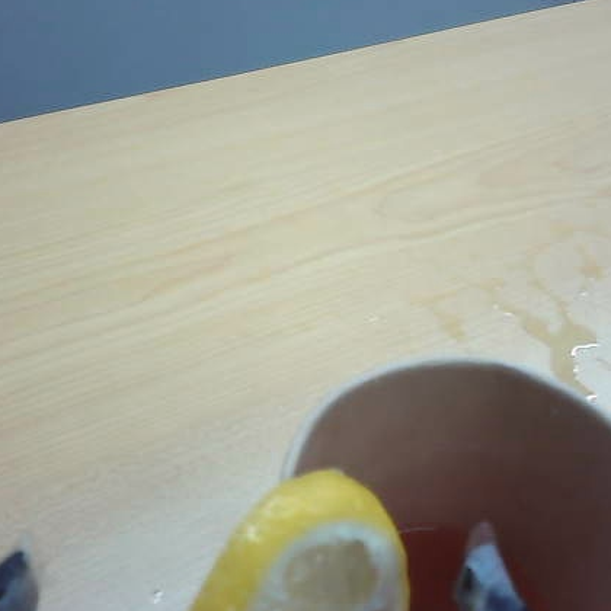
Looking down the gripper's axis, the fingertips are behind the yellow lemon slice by 0.5cm.
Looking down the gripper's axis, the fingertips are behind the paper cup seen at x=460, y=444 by 5.5cm.
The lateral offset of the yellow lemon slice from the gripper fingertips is 1.0cm right.
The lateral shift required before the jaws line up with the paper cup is 4.4cm right.
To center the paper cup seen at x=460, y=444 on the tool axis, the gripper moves 4.4cm right and 2.1cm down.
